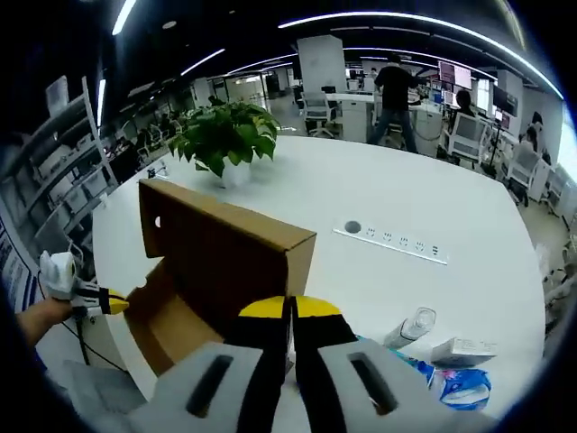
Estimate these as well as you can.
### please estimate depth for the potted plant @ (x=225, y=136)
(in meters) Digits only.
0.519

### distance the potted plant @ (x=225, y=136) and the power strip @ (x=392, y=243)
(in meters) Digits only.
0.536

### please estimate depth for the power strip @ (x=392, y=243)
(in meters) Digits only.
0.377

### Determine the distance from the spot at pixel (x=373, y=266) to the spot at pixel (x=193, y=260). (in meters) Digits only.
0.324

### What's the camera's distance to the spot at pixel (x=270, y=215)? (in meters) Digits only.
0.514

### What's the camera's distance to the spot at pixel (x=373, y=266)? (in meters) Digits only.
0.342

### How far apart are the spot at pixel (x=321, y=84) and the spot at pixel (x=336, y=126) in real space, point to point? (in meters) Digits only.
2.509

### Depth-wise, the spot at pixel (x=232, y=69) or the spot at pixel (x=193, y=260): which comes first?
spot at pixel (x=193, y=260)

